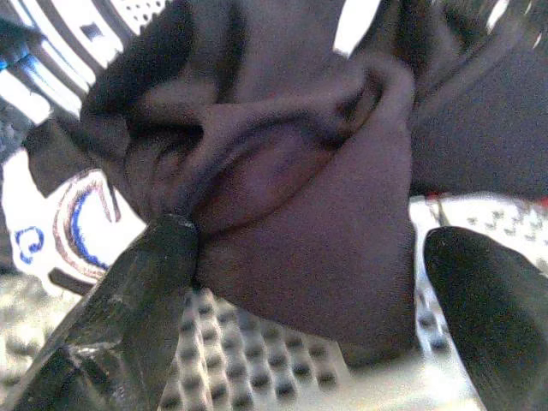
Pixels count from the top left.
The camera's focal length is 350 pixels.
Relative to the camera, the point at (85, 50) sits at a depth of 430 mm.
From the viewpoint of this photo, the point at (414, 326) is 93 mm away.
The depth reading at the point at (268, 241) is 96 mm.
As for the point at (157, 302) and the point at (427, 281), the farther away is the point at (427, 281).
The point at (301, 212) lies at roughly 93 mm from the camera.
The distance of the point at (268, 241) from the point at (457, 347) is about 53 mm.
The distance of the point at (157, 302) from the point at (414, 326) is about 67 mm.
